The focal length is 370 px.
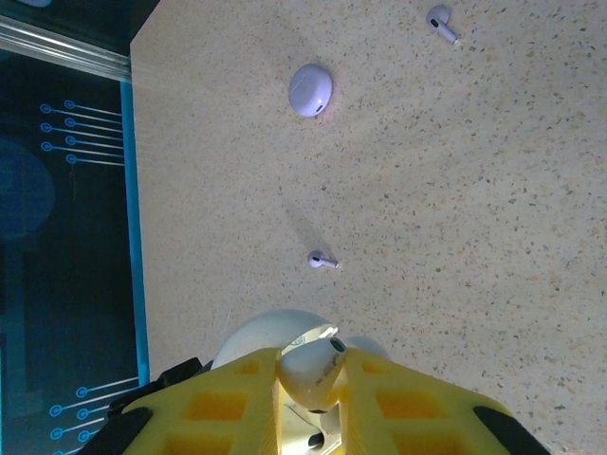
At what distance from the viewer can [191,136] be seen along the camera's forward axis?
552mm

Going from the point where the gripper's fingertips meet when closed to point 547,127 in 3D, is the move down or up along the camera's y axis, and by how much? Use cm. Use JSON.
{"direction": "up", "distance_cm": 10.0}

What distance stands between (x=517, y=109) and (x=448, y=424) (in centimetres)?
24.5

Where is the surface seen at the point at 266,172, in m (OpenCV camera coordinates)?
(-0.045, -0.067, 0.427)

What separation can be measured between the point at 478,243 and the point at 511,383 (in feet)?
0.312

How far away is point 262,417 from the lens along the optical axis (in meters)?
0.061

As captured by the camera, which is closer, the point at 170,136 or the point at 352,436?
the point at 352,436

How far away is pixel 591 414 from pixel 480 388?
62mm

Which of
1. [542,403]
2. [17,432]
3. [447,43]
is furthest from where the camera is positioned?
[17,432]

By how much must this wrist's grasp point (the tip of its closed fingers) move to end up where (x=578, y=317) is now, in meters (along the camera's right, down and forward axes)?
(0.161, 0.016, 0.125)

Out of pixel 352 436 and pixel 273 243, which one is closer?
pixel 352 436

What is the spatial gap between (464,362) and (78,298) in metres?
0.667

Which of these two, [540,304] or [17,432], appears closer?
[540,304]

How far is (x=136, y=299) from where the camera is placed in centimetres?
73.3

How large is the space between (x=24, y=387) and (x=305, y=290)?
1.773ft

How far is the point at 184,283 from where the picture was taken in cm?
56.3

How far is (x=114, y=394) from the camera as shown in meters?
0.682

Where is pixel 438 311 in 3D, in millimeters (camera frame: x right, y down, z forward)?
(101, 61, 280)

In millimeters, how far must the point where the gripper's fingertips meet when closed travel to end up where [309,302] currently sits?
285

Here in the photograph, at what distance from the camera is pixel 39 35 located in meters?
0.677

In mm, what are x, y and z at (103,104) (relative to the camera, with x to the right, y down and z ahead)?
(-420, -264, 768)

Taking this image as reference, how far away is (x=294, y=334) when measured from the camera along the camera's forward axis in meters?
0.099

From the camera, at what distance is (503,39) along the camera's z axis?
24.9 centimetres

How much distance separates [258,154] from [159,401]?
1.287ft

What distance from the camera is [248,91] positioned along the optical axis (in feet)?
1.485

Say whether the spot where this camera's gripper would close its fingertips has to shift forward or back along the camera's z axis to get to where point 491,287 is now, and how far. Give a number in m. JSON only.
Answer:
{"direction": "forward", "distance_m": 0.160}

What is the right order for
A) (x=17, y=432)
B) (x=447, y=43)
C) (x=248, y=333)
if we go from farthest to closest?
(x=17, y=432) > (x=447, y=43) > (x=248, y=333)
